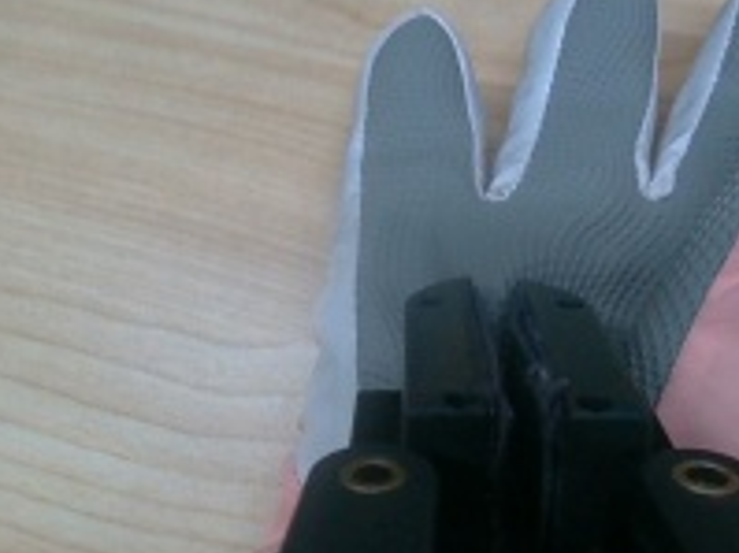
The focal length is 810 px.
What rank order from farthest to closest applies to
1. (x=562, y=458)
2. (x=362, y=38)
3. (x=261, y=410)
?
(x=362, y=38), (x=261, y=410), (x=562, y=458)

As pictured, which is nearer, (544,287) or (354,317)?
(544,287)

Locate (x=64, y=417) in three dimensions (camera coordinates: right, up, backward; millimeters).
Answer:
(-57, -27, -153)

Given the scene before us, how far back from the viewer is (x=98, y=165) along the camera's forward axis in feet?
0.616

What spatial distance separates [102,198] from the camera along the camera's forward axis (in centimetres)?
18.2

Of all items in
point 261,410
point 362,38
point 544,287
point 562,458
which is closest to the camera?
point 562,458

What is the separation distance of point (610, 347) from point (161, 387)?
0.309 ft

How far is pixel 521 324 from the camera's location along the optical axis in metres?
0.098

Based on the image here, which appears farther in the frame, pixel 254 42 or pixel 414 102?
pixel 254 42

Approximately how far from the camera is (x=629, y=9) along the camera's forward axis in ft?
0.508

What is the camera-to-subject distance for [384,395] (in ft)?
0.297

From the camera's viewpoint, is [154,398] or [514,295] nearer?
[514,295]

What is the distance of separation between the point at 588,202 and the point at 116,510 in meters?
0.099

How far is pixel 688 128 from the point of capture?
144 millimetres

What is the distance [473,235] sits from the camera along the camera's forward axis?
138mm

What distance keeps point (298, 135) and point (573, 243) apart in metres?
0.074

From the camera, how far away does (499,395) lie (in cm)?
8.1

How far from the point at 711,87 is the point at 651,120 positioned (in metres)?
0.012

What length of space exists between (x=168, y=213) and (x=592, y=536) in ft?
0.411

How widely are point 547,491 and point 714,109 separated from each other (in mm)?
94

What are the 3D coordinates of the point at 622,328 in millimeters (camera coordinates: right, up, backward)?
(40, -8, -125)

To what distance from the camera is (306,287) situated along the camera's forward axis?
16.1 cm

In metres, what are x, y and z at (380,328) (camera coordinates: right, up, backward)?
(0.002, -0.008, -0.123)
